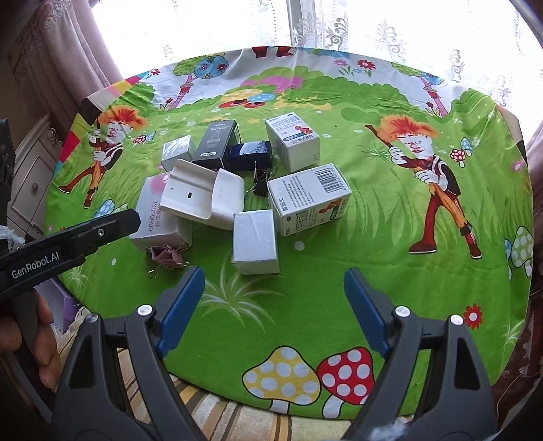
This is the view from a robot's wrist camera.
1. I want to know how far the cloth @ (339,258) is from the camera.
around 0.183 m
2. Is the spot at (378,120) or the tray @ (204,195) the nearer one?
the tray @ (204,195)
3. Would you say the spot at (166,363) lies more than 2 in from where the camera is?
yes
